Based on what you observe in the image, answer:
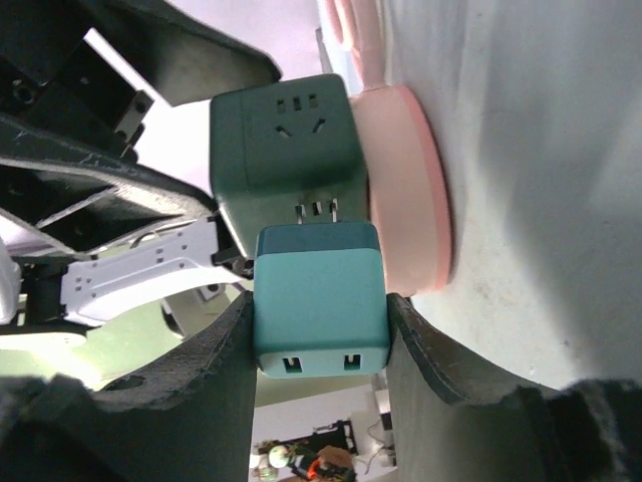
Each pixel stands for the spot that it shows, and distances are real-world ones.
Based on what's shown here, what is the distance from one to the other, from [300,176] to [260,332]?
0.059 metres

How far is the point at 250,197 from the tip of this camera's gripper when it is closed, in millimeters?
43

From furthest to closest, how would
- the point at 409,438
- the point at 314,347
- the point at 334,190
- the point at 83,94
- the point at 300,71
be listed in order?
the point at 300,71 → the point at 83,94 → the point at 334,190 → the point at 314,347 → the point at 409,438

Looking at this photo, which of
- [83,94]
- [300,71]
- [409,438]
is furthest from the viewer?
[300,71]

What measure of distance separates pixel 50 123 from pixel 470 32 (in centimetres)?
17.0

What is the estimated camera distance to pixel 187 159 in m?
0.749

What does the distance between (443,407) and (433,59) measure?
0.126 meters

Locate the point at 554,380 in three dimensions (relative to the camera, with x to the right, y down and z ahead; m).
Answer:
(0.061, 0.037, 0.112)

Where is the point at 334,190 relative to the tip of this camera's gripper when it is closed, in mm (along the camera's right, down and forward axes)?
(4, -36, 8)

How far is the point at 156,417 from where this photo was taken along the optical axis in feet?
0.179

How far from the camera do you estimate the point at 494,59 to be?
10.6 cm

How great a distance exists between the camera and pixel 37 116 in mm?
179

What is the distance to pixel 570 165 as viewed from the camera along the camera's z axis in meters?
0.085

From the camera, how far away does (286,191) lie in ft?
0.507

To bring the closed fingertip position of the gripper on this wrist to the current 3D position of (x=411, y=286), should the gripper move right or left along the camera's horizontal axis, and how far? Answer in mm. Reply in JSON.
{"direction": "right", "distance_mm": 40}

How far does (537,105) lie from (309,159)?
80 mm

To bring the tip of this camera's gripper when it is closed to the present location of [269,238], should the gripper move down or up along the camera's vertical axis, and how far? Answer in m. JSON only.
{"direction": "up", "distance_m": 0.019}

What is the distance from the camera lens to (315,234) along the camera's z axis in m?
0.138

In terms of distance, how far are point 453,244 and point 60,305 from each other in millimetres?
440

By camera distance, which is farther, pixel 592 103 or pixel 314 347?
pixel 314 347

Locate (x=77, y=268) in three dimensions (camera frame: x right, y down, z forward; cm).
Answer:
(-26.1, 3.0, 46.3)

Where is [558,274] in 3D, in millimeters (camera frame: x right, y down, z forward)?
(55, 8, 99)

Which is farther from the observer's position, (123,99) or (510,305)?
(123,99)

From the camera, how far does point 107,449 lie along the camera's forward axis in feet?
0.161

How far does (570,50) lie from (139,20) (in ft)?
0.558

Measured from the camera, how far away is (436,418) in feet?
0.233
